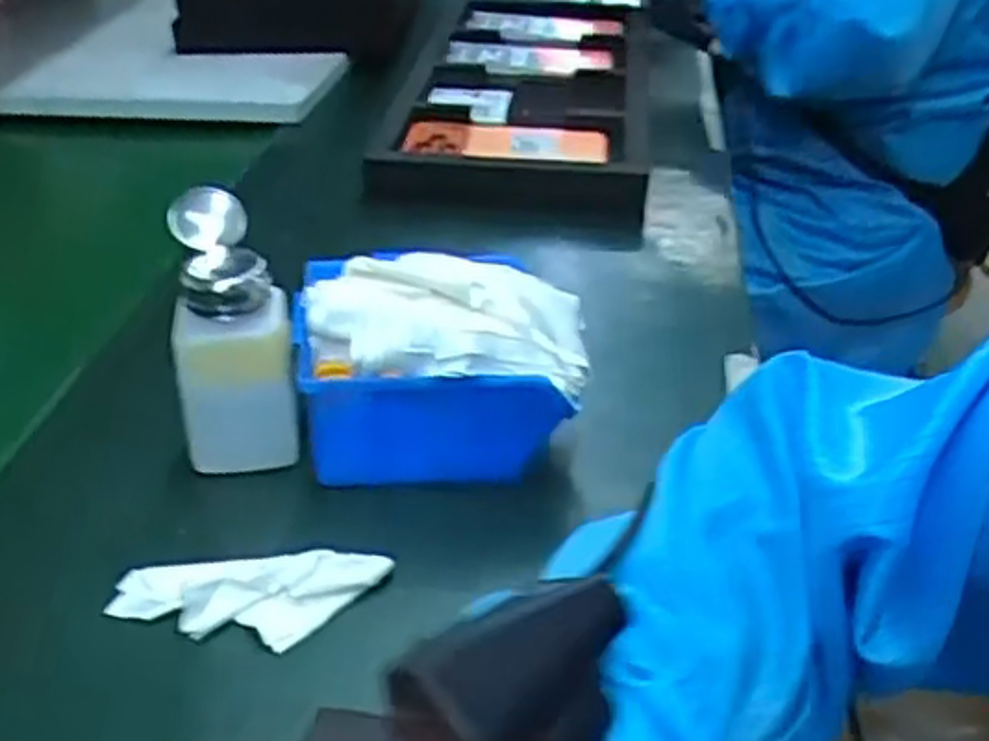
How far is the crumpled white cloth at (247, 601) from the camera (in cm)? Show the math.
Edge pixels: (103, 608), (381, 581)
Actual span ≈ 11.8 cm
Apparent span = √((381 − 103)² + (608 − 581)²) = 279 px
Focal length ≈ 1050 px
Depth = focal length × actual span ÷ apparent span = 1050 × 11.8 ÷ 279 = 44.4 cm
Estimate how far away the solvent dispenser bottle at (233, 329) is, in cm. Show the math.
Edge pixels: (218, 186), (240, 473)
Actual span ≈ 13.7 cm
Apparent span = √((240 − 218)² + (473 − 186)²) = 288 px
Depth = focal length × actual span ÷ apparent span = 1050 × 13.7 ÷ 288 = 49.9 cm
